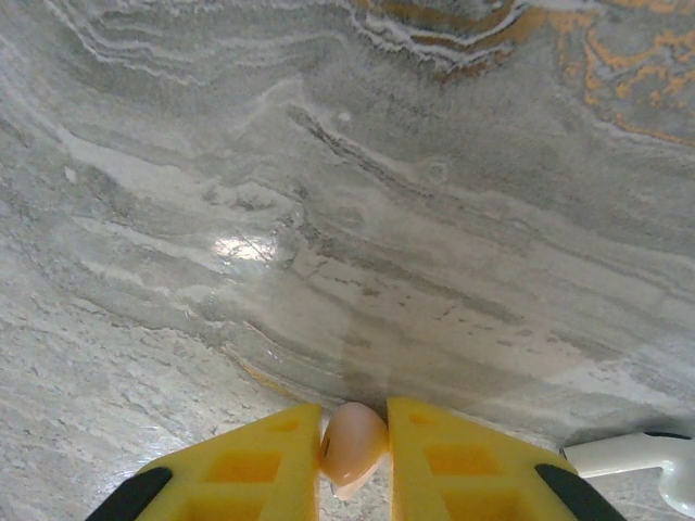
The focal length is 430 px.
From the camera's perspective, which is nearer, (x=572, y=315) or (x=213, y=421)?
(x=572, y=315)

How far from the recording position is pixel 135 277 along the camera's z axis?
0.088 m

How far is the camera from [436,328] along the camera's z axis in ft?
0.270

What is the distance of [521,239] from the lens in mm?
72

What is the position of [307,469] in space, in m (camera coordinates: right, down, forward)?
(-0.007, 0.034, 0.068)

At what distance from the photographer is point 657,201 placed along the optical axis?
66 millimetres

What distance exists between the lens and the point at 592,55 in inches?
2.29

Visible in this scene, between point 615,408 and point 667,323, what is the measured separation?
2.1 cm

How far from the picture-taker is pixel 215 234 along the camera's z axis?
0.080m

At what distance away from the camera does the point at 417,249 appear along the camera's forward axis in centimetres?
7.5

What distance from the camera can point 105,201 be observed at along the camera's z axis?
8.0 cm

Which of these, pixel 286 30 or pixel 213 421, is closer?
pixel 286 30

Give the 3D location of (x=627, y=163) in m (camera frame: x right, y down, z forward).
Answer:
(0.042, -0.015, 0.064)

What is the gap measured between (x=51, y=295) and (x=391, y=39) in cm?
8.9

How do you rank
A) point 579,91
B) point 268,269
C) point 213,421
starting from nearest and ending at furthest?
point 579,91 < point 268,269 < point 213,421

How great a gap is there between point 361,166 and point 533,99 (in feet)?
0.091

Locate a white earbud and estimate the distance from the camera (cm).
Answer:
(641, 457), 8.4 cm
